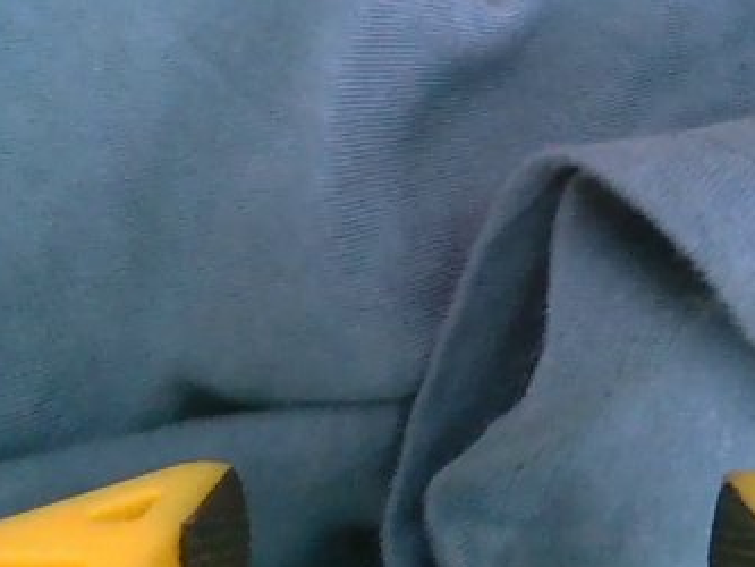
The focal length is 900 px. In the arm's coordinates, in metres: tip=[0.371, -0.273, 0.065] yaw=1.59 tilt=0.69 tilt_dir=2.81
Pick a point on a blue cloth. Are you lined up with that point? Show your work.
Blue cloth: pixel (248, 105)
Spot straight below the gripper: (475, 509)
Gap right in the picture: about -0.025 m
Gap up in the picture: about 0.047 m
Picture right, in the arm's axes = (cos(yaw), sin(yaw)) = (cos(1.59), sin(1.59)) = (-0.019, 1.000)
Picture up, in the arm's axes = (-sin(yaw), cos(yaw)) = (-1.000, -0.019)
Move = gap right * picture right + gap up * picture up = -0.025 * (-0.019, 1.000) + 0.047 * (-1.000, -0.019) = (-0.047, -0.026) m
New position = tip + move = (0.371, -0.273) + (-0.047, -0.026) = (0.324, -0.299) m
Distance to move = sqrt((-0.047)^2 + (-0.026)^2) = 0.054 m
Lined up (within 0.02 m)? 0.054 >= 0.02, so no
